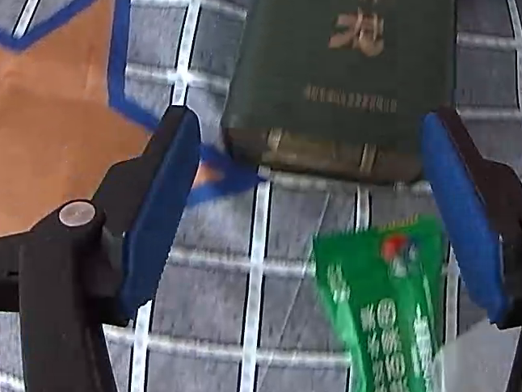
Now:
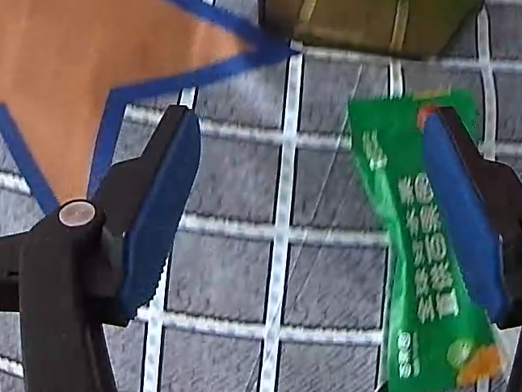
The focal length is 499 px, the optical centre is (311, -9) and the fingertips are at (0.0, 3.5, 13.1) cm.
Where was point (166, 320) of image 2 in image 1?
out of view
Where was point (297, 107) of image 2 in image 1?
[264, 235]
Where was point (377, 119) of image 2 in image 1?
[342, 252]
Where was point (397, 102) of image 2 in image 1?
[363, 234]
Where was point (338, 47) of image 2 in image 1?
[306, 173]
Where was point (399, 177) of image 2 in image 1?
[362, 306]
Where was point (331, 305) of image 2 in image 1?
out of view
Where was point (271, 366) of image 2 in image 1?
out of view
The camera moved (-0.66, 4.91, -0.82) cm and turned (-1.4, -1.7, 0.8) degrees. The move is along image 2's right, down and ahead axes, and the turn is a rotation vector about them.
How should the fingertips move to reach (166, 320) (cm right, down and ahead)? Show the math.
Match in image 1: out of view, so can't triangulate
Depth by eye ≈ 14.7 cm
Right of the camera ≈ -5.3 cm
Down from the camera ≈ 12.0 cm
From the fingertips = (right, down, depth) - fingertips = (-5.3, 12.0, 14.7) - (0.0, 3.5, 13.1) = (-5.3, 8.5, 1.6) cm
Would closing now pinch that exact spot? no
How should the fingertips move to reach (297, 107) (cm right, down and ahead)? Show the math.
Match in image 1: (264, 235)
Lens distortion: too large to triangulate
Depth by eye ≈ 19.8 cm
Right of the camera = (x - centre x) * depth / focal length = (297 - 311) * 19.8 / 499 = -0.6 cm
Down from the camera = (y - centre y) * depth / focal length = (107 - (-9)) * 19.8 / 499 = 4.6 cm
From the fingertips = (right, down, depth) - fingertips = (-0.6, 4.6, 19.8) - (0.0, 3.5, 13.1) = (-0.6, 1.1, 6.7) cm
Would closing now pinch that exact spot? no
